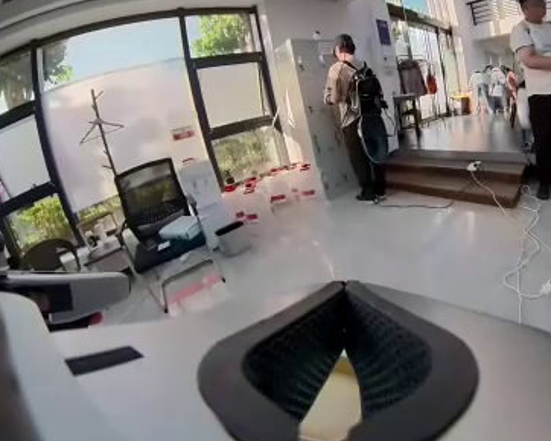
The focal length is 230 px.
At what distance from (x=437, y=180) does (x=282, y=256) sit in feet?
5.45

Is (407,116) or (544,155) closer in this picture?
(544,155)

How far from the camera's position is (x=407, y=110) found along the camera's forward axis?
3.17 meters

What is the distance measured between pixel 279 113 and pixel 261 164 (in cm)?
69.9

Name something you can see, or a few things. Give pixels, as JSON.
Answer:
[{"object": "container", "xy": [332, 408]}]

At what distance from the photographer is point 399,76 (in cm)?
307.1

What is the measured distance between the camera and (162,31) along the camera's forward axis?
6.699ft

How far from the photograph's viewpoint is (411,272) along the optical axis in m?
1.21

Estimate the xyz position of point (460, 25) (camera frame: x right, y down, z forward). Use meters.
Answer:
(4.100, -4.617, 2.973)

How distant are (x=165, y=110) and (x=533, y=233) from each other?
135.39 inches

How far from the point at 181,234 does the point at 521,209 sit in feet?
8.17

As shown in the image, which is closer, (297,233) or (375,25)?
(297,233)

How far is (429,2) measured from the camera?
2.98 metres

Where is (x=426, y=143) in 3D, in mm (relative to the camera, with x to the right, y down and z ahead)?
(2089, -1045, 2610)

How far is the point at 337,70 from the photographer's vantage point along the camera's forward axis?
1.68 meters

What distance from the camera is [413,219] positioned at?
5.421ft

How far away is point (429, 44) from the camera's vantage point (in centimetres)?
331.0

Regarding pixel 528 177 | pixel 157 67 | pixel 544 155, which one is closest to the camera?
pixel 544 155
